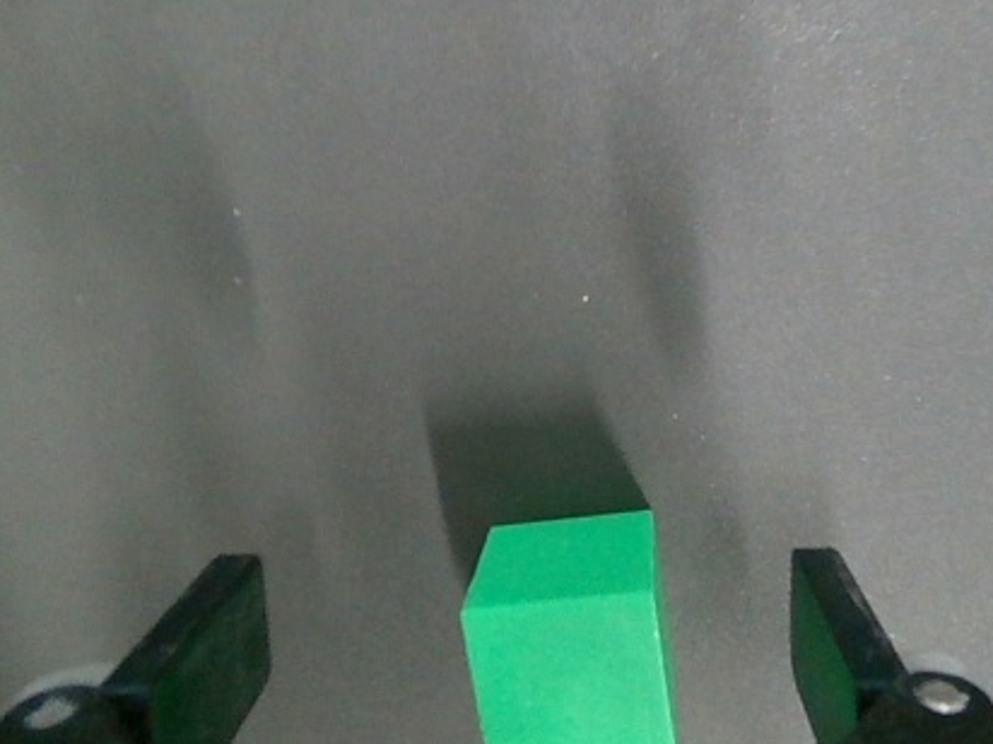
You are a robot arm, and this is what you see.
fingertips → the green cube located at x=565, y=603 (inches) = 0.3
